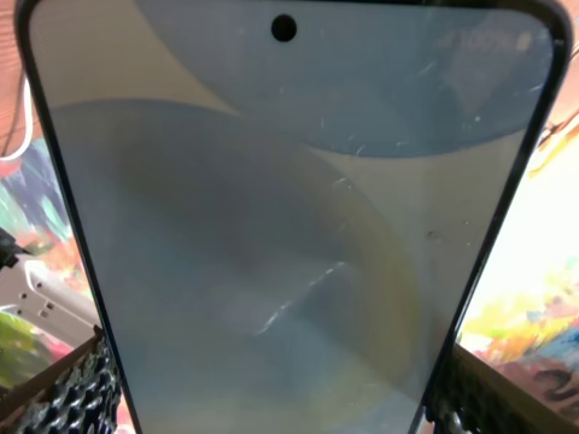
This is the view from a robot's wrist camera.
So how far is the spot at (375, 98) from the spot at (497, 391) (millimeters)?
54 mm
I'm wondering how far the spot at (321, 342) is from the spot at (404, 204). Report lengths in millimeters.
36 mm
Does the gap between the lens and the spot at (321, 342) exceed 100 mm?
no
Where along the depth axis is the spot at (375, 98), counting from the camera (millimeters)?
58 mm
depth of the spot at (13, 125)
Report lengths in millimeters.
598 mm
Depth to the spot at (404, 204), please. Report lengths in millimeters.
66 mm
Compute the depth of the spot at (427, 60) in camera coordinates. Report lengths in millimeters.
55 mm
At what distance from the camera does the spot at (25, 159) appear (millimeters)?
988 mm
